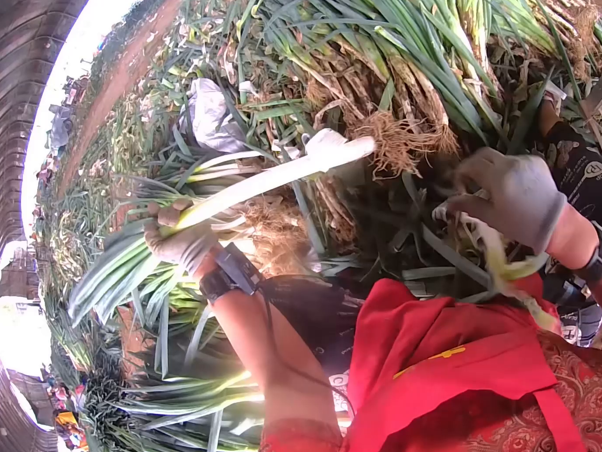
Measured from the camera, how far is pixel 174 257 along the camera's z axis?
1.187ft

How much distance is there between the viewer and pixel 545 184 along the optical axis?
0.580 feet

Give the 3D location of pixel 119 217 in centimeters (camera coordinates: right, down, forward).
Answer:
(-136.7, -7.0, 167.7)

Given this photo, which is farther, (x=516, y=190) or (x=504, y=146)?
(x=504, y=146)

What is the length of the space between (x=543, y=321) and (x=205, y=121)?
127.0cm

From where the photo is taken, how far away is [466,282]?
47.9cm

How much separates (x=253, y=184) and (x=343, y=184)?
38.6 centimetres

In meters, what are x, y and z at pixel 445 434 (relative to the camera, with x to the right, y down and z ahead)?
(0.124, 0.194, 0.165)

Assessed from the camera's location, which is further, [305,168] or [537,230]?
[305,168]

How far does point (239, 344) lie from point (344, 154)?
291 mm

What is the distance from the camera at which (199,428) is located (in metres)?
0.64

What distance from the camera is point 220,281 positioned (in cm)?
35.6

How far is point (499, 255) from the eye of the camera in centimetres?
31.8

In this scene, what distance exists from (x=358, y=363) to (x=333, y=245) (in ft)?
1.53

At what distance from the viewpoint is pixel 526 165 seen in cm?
18.5

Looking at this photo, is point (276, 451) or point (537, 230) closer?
point (537, 230)

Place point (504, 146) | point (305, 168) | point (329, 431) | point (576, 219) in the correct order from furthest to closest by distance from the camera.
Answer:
point (504, 146)
point (305, 168)
point (329, 431)
point (576, 219)

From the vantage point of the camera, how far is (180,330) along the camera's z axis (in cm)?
87.9

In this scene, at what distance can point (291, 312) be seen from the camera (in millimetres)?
401

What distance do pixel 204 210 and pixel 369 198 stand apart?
1.447 ft

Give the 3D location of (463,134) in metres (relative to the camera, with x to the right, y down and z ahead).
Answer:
(0.391, -0.231, 0.548)

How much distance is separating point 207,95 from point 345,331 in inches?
43.17

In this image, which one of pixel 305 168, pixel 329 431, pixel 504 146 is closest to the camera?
pixel 329 431
